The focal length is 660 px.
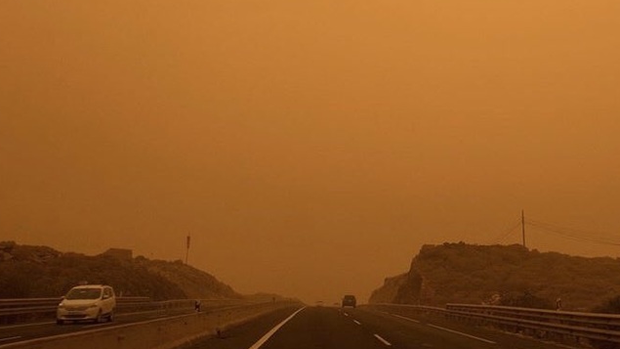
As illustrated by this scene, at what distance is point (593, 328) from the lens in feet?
65.7

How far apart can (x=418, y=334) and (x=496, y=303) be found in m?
28.0

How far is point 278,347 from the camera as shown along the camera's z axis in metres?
18.2

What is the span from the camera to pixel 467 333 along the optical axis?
84.7 ft

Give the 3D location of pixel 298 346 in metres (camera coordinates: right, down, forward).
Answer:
(-0.33, 4.87, 18.64)

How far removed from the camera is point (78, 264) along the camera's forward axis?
7252 centimetres

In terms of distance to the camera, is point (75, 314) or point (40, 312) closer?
point (75, 314)

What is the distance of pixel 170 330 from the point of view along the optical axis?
56.6ft

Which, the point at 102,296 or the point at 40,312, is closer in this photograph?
the point at 102,296

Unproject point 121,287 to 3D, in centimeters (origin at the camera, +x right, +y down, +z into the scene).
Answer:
(-2060, 1238, 7221)

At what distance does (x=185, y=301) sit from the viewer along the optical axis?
66261mm

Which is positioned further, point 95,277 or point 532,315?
point 95,277

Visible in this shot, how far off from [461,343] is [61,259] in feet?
206

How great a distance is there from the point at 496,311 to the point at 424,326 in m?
3.69

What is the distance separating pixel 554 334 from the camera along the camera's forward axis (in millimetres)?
24283

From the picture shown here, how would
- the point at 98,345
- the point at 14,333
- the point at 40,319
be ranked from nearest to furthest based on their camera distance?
the point at 98,345
the point at 14,333
the point at 40,319

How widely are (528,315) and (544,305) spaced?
39.0 ft

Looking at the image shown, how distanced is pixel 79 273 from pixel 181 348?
53116 millimetres

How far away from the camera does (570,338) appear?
22781 mm

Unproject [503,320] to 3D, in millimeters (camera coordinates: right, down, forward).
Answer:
(8691, 6537, 29389)

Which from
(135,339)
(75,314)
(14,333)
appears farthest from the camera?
(75,314)

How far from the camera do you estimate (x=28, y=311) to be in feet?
116

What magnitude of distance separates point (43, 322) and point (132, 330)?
2367cm
